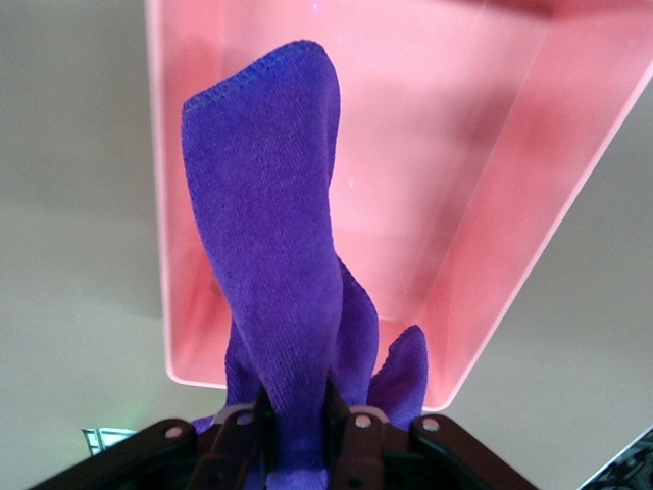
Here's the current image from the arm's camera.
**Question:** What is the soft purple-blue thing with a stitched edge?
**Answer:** It is a cloth, like a small towel.

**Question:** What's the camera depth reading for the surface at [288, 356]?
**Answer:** 0.129 m, roughly.

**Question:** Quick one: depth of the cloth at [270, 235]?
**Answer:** Somewhere near 0.134 m.

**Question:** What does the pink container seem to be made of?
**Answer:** It seems to be made of smooth plastic.

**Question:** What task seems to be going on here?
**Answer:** Moving a cloth with a gripper

